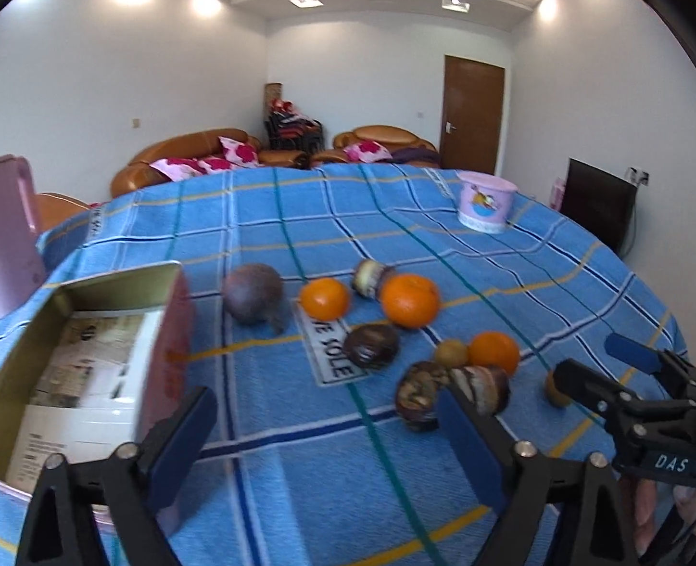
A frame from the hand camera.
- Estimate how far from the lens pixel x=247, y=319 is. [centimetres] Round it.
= 21
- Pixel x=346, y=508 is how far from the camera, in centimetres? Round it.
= 11
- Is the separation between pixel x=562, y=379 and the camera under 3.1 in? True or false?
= False
